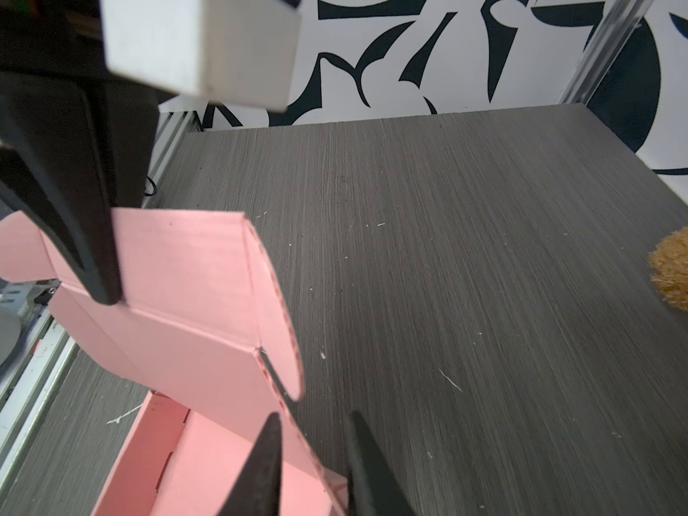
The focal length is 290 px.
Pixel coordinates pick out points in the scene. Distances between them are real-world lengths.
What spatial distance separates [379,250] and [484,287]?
0.388 feet

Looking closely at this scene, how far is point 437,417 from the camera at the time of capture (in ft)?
0.826

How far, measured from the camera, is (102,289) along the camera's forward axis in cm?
10.9

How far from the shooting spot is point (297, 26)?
65 millimetres

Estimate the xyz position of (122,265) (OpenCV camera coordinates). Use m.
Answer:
(-0.090, 0.003, 0.108)

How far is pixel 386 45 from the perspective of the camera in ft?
1.704

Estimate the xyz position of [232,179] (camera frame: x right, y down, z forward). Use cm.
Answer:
(-17.6, -11.4, 43.9)

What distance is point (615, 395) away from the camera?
0.267 meters

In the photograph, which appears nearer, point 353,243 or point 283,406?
point 283,406

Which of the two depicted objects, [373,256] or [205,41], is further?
[373,256]

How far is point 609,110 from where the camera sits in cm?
54.4

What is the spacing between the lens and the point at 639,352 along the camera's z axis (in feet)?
0.949

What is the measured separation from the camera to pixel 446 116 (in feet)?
1.745

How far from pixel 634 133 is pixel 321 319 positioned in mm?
572

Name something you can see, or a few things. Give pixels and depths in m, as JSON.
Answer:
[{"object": "tray floor", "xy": [189, 469], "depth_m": 0.219}]

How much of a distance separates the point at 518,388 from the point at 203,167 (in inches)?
19.47

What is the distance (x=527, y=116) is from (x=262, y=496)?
0.631 metres

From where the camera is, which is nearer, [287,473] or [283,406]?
[283,406]
